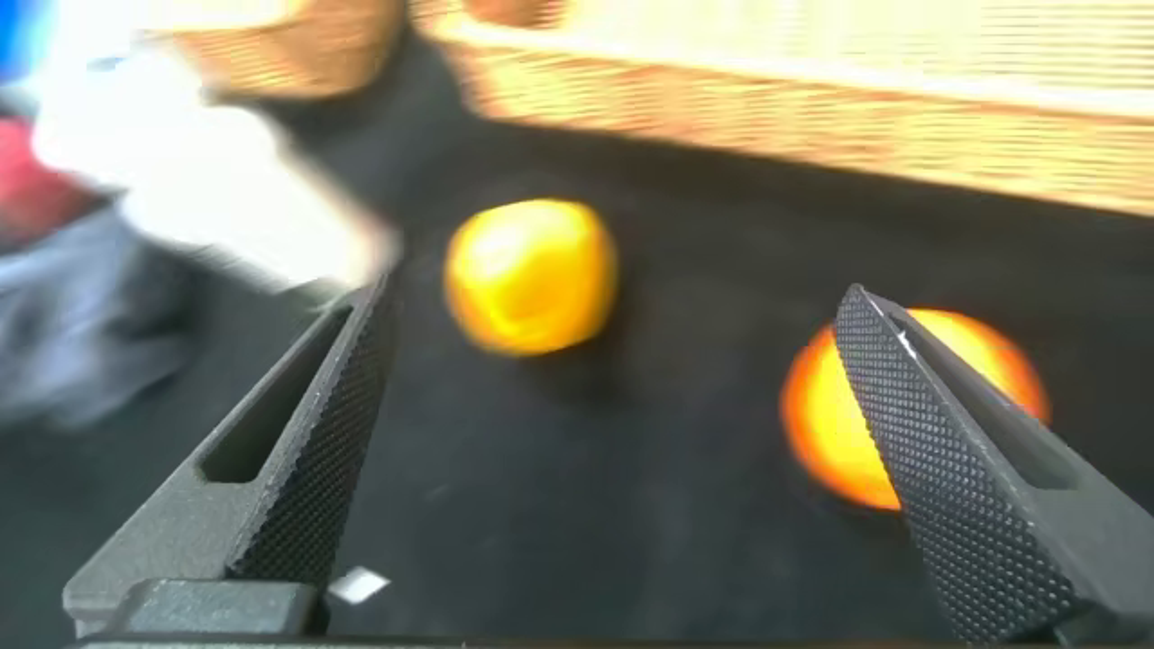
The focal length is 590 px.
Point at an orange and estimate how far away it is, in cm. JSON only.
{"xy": [531, 264], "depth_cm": 23.9}
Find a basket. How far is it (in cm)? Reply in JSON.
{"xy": [314, 54], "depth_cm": 36.2}
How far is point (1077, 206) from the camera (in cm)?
24.9
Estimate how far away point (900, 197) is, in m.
0.271
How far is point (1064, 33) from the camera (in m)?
0.265
